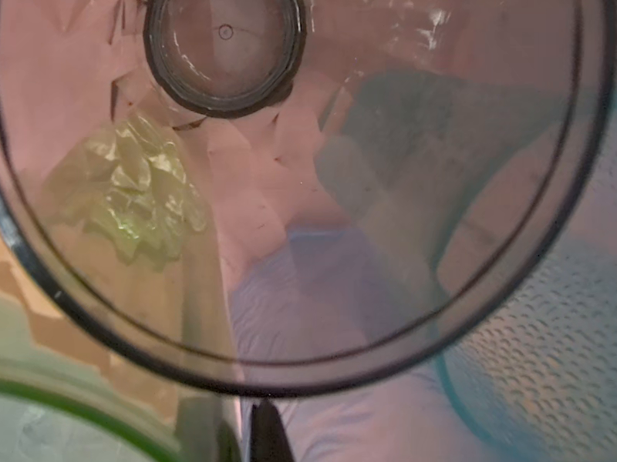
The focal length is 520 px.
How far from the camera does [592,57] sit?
2.79 inches

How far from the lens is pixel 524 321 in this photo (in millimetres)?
119

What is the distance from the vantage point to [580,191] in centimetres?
7.8

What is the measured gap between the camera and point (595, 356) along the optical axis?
0.126 m

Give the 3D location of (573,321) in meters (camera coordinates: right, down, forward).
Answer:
(0.055, 0.016, 0.121)

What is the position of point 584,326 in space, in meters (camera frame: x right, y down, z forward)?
(0.058, 0.017, 0.123)

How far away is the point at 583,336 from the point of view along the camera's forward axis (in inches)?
4.87

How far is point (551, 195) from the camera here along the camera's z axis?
0.255 ft

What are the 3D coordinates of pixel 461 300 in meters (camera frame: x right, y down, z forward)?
(0.022, 0.009, 0.083)

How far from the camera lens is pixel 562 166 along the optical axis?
0.076 m

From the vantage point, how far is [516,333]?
11.9 cm

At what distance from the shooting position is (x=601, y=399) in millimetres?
131
